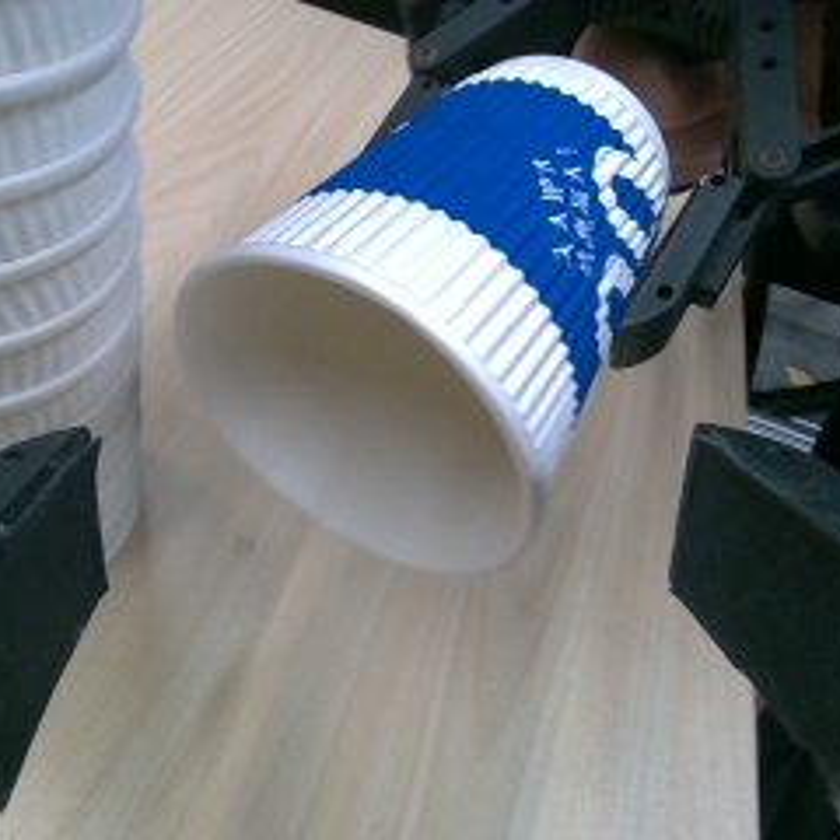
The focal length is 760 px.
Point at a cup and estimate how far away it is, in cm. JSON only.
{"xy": [470, 323], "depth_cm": 11.1}
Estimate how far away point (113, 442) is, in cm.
18.1
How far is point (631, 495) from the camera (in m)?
0.262
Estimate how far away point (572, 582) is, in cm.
23.4
